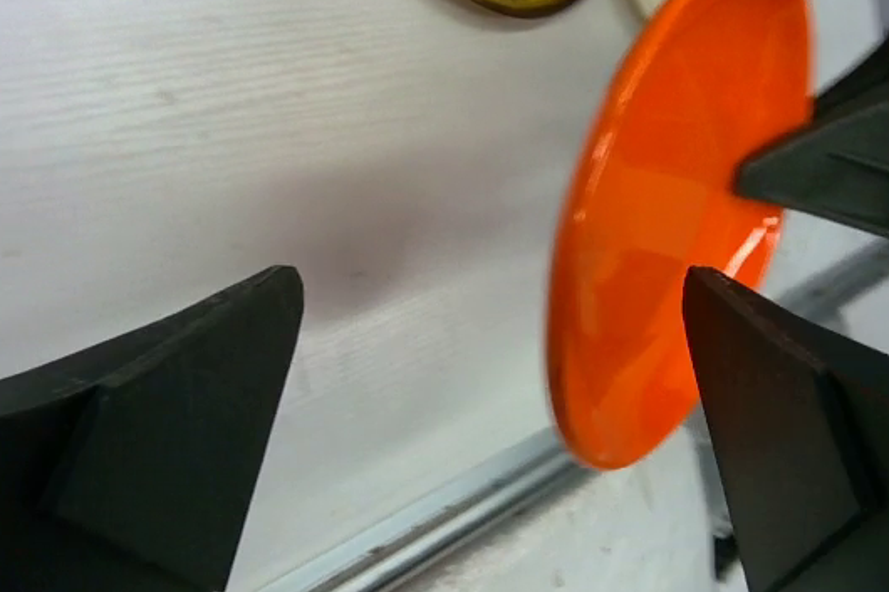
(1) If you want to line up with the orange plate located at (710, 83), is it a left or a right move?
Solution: right
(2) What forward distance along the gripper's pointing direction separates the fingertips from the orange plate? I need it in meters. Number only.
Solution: 0.074
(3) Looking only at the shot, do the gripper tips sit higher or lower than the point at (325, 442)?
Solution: higher
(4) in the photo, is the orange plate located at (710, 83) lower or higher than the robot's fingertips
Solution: higher
